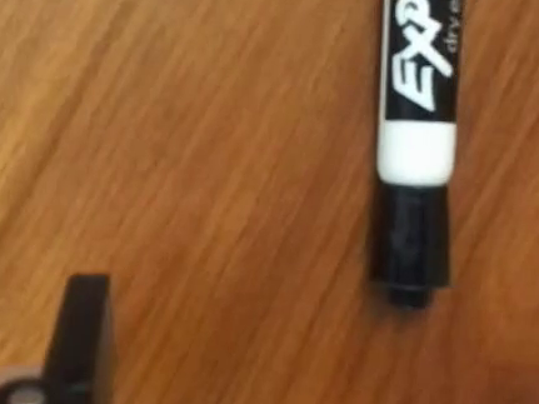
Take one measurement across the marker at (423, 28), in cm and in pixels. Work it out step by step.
Real size ≈ 1.7 cm
Opposite edges: (383, 26), (462, 31)
Apparent size = √((462 − 383)² + (31 − 26)²) = 79 px
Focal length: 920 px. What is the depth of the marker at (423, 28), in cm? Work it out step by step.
Depth = focal length × real size / apparent size = 920 × 1.7 / 79 = 19.8 cm
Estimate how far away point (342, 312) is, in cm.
21.5
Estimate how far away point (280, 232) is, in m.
0.21
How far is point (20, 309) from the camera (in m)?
0.21
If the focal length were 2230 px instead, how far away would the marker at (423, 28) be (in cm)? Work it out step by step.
Depth = focal length × real size / apparent size = 2230 × 1.7 / 79 = 48.0 cm
